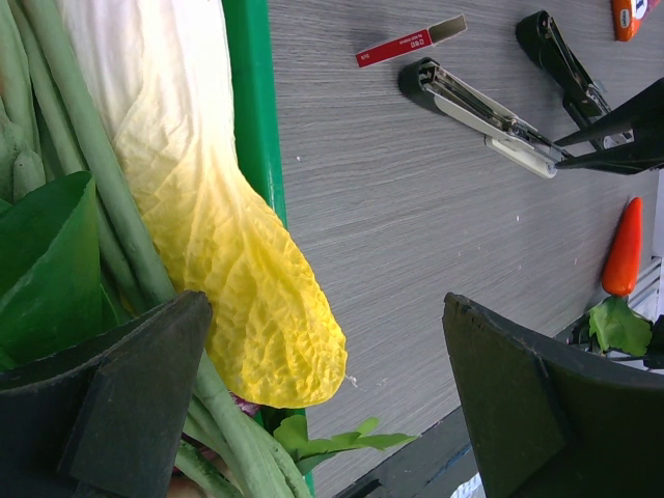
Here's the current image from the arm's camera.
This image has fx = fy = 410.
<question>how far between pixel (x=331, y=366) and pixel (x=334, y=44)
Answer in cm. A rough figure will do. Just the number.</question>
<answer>23</answer>
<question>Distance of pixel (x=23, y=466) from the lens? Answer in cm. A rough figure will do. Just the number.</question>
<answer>6</answer>
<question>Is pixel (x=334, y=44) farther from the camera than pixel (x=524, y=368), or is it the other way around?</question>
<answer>pixel (x=334, y=44)</answer>
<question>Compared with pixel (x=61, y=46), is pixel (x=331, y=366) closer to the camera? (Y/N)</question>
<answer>N</answer>
